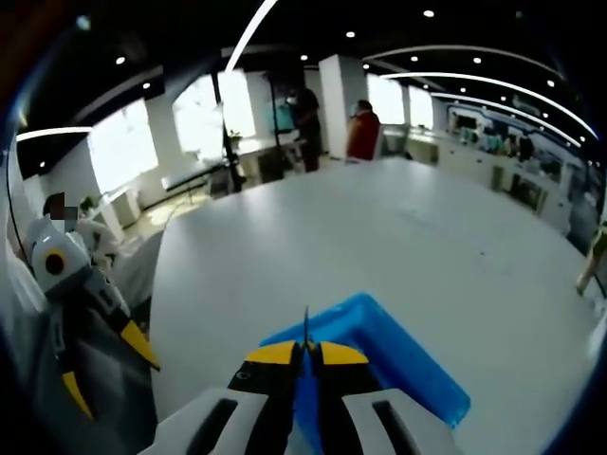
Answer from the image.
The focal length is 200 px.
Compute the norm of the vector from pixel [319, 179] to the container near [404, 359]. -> 0.66 meters
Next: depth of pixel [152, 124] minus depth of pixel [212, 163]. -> 1.73 meters
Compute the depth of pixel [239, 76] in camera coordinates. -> 2.75 meters
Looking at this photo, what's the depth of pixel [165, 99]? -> 2.31 meters
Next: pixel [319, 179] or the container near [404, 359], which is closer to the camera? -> the container near [404, 359]
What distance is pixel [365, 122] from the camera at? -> 1.42 meters
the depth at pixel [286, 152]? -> 2.21 meters
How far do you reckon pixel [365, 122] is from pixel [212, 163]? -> 1.32 meters
